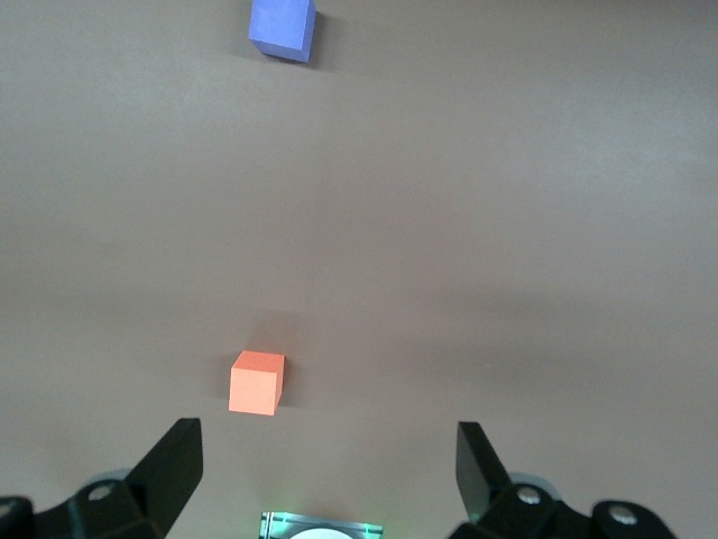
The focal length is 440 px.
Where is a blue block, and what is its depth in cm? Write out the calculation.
Pixel: (281, 23)
Endpoints: (250, 23), (311, 32)
Span in the image = √((311 - 250)² + (32 - 23)²) = 62 px
Actual span ≈ 6.6 cm
Depth = focal length · actual span / span in the image = 440 · 6.6 / 62 = 46.8 cm
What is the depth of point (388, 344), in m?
0.618
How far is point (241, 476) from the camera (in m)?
0.668
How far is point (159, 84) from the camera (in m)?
0.536
